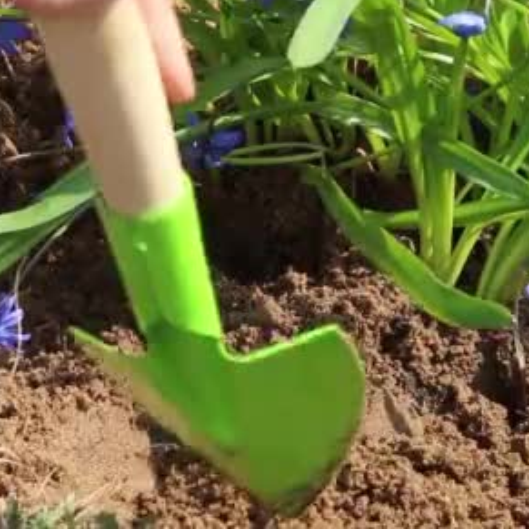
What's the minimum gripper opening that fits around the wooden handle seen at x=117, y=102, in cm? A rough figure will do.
2

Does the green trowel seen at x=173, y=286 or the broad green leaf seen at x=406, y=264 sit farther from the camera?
broad green leaf

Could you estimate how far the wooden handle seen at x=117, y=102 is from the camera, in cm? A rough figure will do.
61

